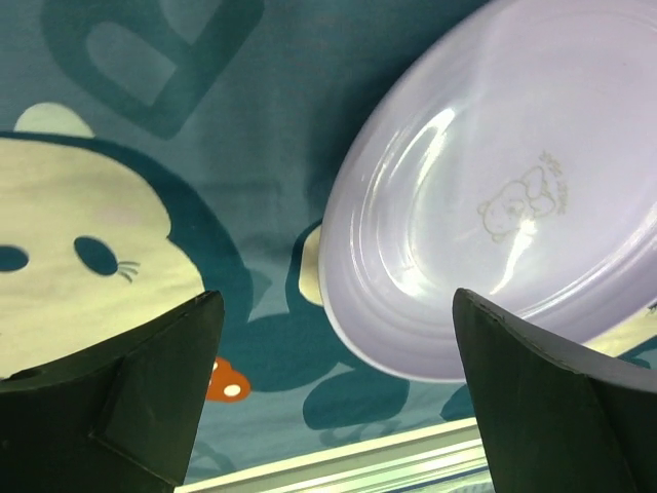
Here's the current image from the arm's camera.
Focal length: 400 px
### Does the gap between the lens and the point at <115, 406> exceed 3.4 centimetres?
Yes.

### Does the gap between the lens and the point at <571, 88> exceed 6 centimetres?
Yes.

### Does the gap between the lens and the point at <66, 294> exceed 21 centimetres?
No.

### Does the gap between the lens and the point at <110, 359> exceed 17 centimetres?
No.

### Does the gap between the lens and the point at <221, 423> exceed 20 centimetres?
Yes.

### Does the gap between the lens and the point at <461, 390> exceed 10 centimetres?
Yes.

